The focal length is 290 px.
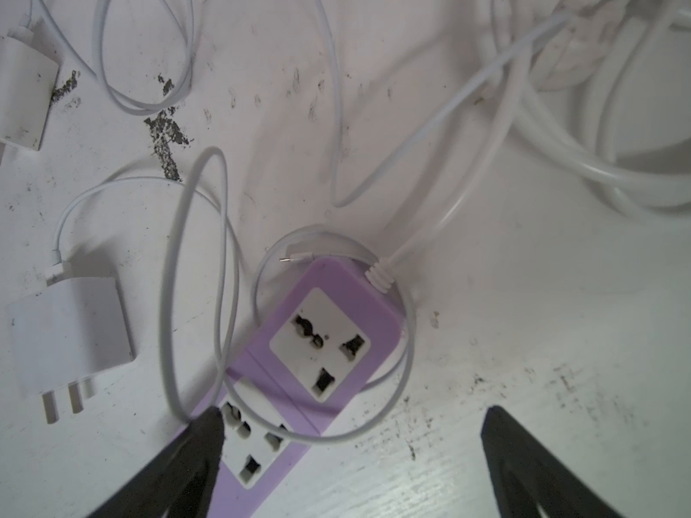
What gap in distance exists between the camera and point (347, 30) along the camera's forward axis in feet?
0.544

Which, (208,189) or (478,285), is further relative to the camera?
(208,189)

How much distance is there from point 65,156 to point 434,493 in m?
0.296

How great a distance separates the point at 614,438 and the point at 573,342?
0.139 ft

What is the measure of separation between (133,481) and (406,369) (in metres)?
0.114

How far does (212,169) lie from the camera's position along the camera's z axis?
179 millimetres

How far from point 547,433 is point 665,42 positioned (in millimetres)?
186

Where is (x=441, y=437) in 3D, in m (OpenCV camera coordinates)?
(0.048, 0.083, 0.144)

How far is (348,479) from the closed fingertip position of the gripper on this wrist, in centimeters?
8.1

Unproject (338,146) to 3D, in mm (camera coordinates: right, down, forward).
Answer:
(-4, -59, 161)

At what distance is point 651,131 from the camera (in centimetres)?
13.3

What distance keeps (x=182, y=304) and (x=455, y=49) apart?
206 mm

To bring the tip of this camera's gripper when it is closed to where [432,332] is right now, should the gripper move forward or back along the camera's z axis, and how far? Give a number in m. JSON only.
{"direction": "forward", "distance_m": 0.052}

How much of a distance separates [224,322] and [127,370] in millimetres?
71

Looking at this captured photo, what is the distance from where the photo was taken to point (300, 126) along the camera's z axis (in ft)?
0.551

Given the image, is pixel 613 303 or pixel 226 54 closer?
pixel 613 303

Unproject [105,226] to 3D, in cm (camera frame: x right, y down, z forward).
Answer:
(-15.4, -2.0, 19.2)

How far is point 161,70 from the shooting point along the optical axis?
0.190m

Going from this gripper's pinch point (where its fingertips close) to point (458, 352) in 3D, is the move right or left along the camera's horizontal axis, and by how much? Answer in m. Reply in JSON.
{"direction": "right", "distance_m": 0.054}

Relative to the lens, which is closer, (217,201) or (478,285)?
(478,285)

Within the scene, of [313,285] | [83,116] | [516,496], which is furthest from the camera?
[83,116]

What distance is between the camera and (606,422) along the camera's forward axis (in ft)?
0.427

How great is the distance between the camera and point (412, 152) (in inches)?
6.06

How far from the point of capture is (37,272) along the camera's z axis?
201 mm

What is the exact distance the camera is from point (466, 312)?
145 millimetres

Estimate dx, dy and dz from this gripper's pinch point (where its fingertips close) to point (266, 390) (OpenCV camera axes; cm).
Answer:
(-3.7, 0.5, 3.4)

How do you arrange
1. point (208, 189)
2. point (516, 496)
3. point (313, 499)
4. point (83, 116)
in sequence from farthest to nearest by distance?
point (83, 116) → point (208, 189) → point (313, 499) → point (516, 496)
